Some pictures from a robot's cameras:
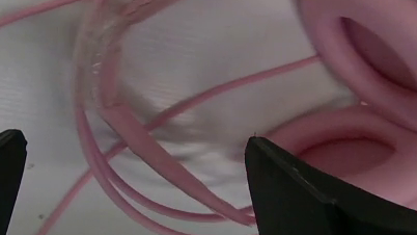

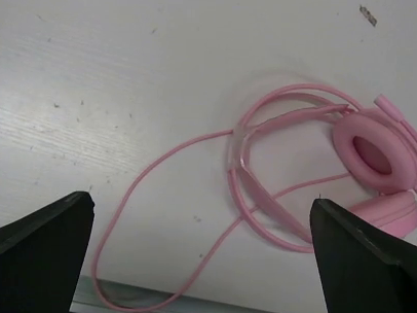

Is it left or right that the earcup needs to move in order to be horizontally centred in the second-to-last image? left
